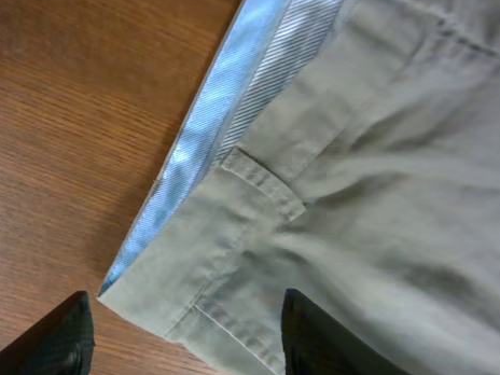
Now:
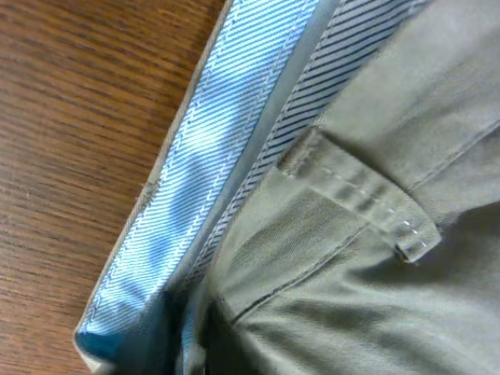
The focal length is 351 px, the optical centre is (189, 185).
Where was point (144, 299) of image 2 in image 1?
[146, 248]
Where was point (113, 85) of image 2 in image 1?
[138, 132]
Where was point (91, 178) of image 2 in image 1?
[123, 178]
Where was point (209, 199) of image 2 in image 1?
[186, 190]
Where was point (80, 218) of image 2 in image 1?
[115, 200]
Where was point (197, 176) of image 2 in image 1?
[180, 177]
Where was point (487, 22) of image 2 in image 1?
[313, 109]
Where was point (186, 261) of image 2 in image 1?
[171, 229]
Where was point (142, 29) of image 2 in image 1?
[153, 108]
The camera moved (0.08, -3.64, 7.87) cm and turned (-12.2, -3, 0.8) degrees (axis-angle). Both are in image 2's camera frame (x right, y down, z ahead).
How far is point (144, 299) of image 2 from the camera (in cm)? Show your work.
Same point in image 1: (146, 248)
Lens distortion: small
Corrected for the turn = (146, 248) rotated by (12.2, 3, -0.8) degrees = (165, 173)
Parallax in y = 173 − 299 = -126 px
Pixels from centre = 173 − 185 = -12 px
Depth = (focal length × move down − pixels from centre × move ahead) ÷ parallax = (351 × (-3.64) − (-12) × 7.87) ÷ (-126) = (-1277.64 − (-94.44)) ÷ (-126) = -1183.2 ÷ (-126) = 9.4 cm
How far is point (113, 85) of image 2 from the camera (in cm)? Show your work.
Same point in image 1: (138, 132)
Lens distortion: small
Corrected for the turn = (138, 132) rotated by (12.2, 3, -0.8) degrees = (153, 53)
Parallax in x = 153 − 113 = 40 px
Pixels from centre = 153 − 189 = -36 px
Depth = (focal length × move right − pixels from centre × move ahead) ÷ parallax = (351 × 0.08 − (-36) × 7.87) ÷ 40 = (28.08 − (-283.32)) ÷ 40 = 311.4 ÷ 40 = 7.8 cm
